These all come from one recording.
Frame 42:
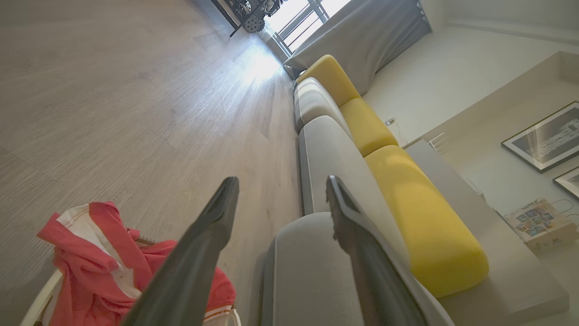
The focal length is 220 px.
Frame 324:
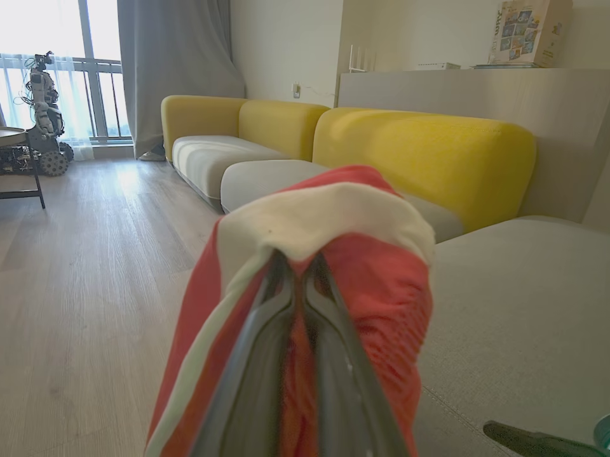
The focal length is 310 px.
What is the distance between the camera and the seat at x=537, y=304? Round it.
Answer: 56 centimeters
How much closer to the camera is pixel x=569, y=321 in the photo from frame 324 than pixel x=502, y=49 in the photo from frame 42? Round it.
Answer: 170 centimeters
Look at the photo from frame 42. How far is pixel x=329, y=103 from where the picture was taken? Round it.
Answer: 213 centimeters
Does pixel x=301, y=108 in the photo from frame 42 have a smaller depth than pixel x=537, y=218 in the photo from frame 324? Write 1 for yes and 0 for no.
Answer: 0
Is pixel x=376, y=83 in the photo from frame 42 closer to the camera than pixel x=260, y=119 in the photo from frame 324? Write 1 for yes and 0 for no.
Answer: 0
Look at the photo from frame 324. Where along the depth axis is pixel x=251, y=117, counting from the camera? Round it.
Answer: 265 centimeters
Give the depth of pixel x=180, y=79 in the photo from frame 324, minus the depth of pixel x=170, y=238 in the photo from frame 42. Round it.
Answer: 259 centimeters
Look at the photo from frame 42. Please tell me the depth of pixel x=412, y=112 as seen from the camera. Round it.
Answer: 249 centimeters
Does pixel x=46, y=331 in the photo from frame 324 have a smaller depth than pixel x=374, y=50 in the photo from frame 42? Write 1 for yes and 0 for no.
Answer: 1
